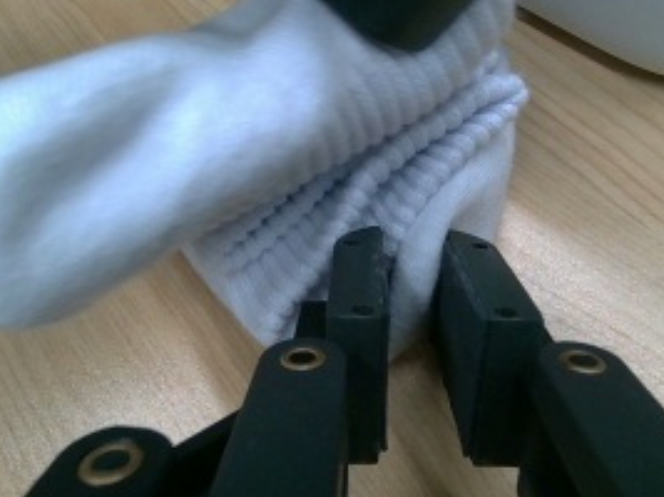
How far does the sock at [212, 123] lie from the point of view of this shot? Along the camera's viewing axis, the sock at [212, 123] is 8.0 cm out.
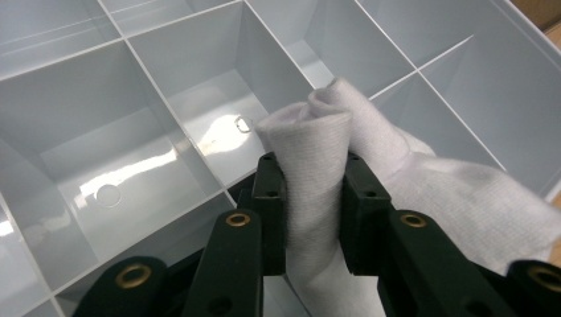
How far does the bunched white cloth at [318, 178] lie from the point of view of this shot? Along the camera's viewing axis, the bunched white cloth at [318, 178] is 8.5 cm out.
